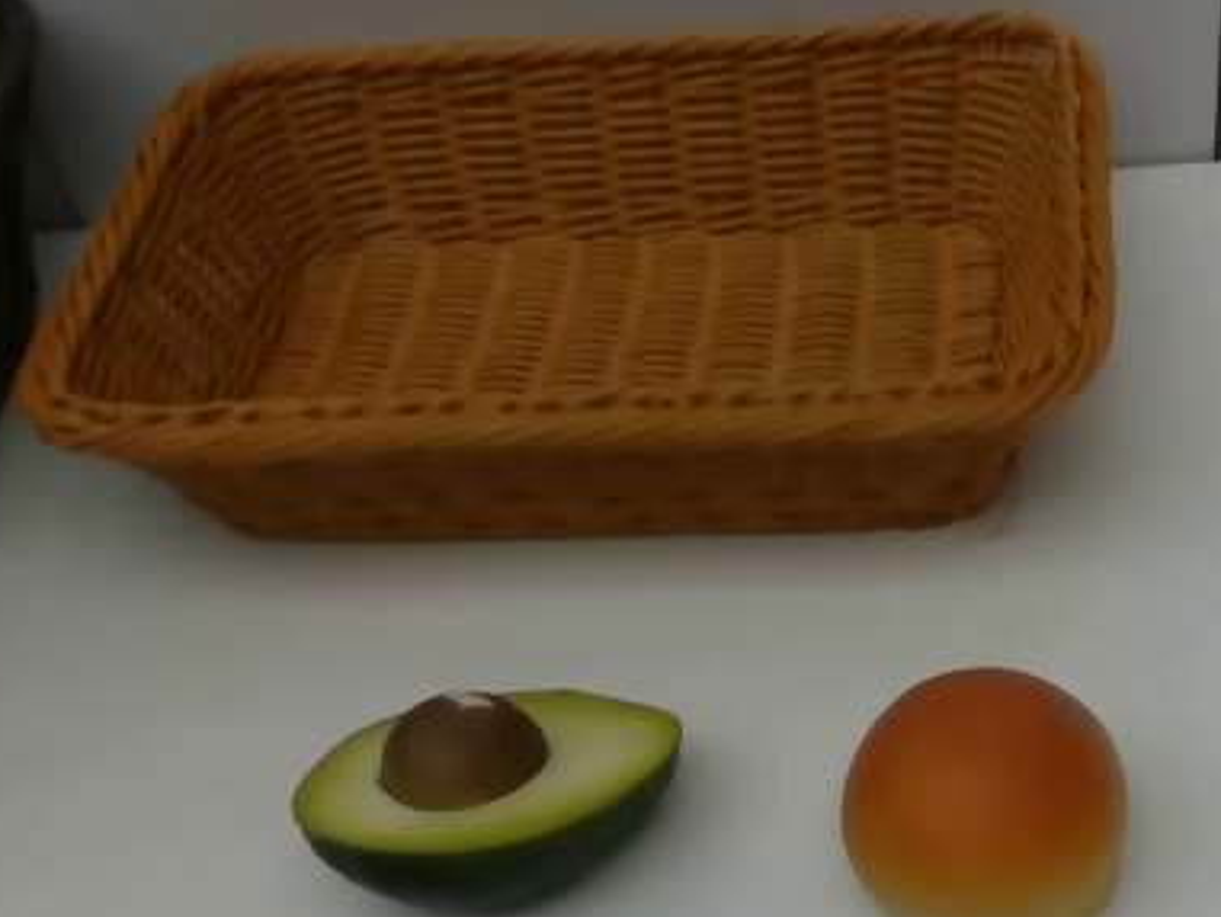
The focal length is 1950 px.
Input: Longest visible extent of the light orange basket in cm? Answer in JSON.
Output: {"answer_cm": 29.9}
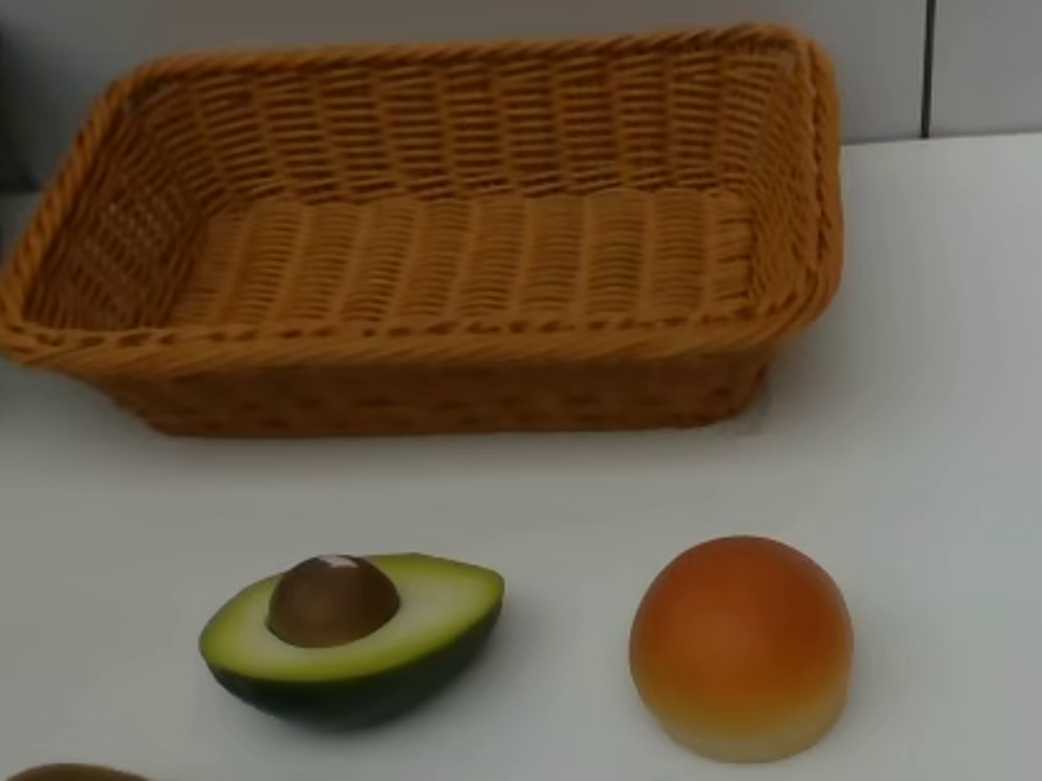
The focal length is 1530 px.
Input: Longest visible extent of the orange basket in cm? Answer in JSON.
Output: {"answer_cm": 29.8}
